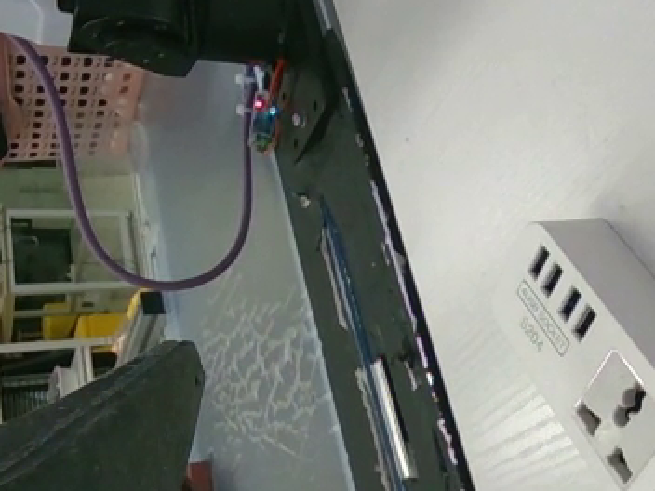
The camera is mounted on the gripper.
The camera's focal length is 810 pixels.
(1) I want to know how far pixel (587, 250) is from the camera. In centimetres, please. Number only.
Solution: 27.3
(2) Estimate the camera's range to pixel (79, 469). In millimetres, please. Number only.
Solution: 104
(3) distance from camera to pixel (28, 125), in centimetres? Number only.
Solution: 101.0
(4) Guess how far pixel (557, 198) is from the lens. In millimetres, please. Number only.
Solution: 318
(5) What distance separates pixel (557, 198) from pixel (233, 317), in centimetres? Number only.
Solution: 43.2
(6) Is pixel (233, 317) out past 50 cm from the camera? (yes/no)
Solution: yes
